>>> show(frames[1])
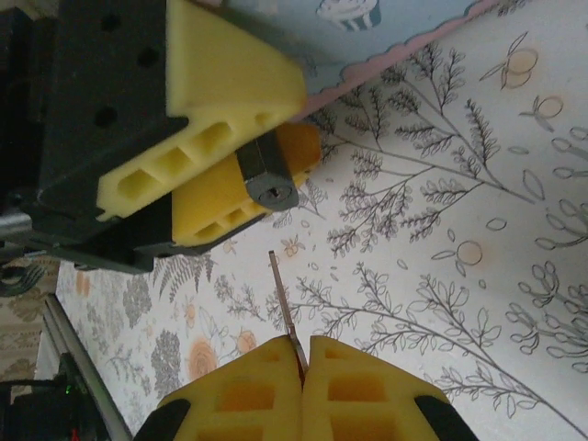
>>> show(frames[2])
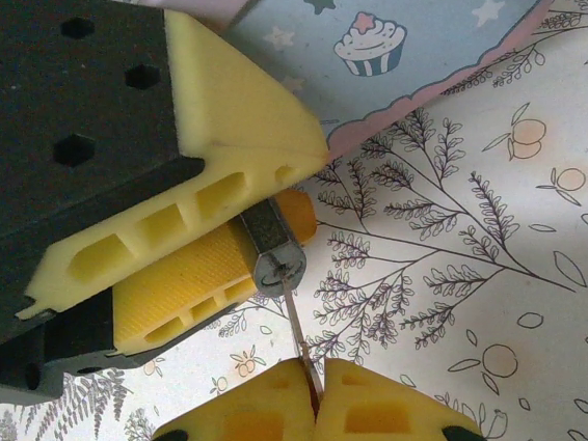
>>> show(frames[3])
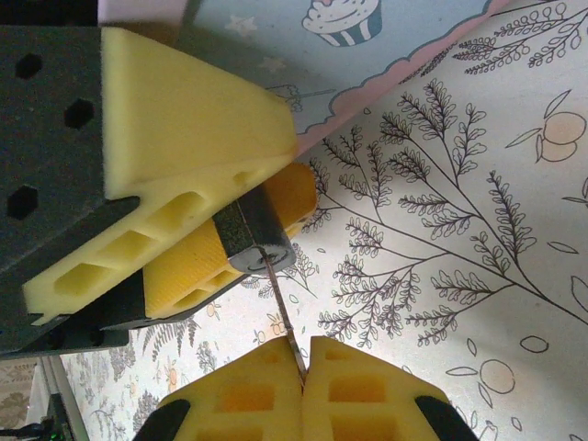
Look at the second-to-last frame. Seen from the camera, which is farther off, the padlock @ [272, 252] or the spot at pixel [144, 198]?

padlock @ [272, 252]

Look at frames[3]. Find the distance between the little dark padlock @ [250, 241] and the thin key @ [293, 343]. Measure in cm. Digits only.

2.6

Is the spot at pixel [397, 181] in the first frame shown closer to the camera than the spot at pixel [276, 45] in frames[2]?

no

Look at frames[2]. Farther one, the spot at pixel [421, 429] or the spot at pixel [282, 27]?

spot at pixel [282, 27]

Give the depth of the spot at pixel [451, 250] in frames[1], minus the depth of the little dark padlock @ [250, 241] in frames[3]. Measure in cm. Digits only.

5.0

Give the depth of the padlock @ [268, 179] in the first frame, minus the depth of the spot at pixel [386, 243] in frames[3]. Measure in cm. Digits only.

-2.8

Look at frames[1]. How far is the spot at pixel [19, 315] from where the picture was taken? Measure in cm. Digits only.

65.8

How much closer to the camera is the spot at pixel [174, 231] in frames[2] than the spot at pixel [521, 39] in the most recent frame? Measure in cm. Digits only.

2.9

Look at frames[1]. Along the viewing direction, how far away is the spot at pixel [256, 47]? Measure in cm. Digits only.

9.5

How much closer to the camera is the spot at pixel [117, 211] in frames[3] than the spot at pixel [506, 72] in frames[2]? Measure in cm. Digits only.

7.5

